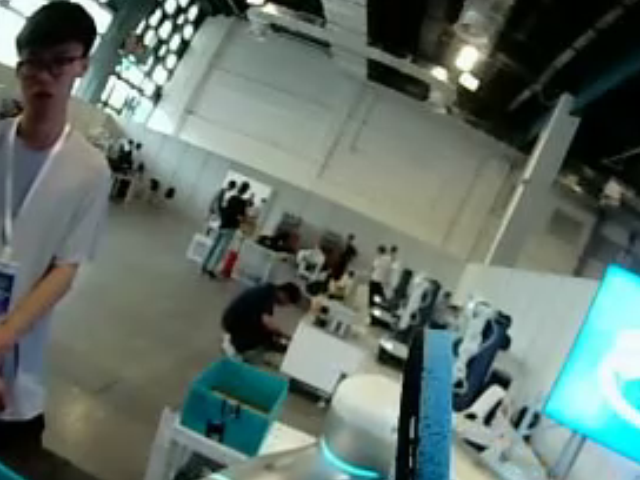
The camera sees point <288, 257> at a depth of 7.73 m.
The range from the camera to point <102, 365> is 3.37 m.
Point <483, 114> sits 8.02 m from the camera.
Measured from the camera, point <307, 205> is 8.32 m away.
Measured from the camera, the closer of point <300, 156> and point <203, 330> is point <203, 330>.
The camera sees point <147, 109> at a depth of 9.19 m.
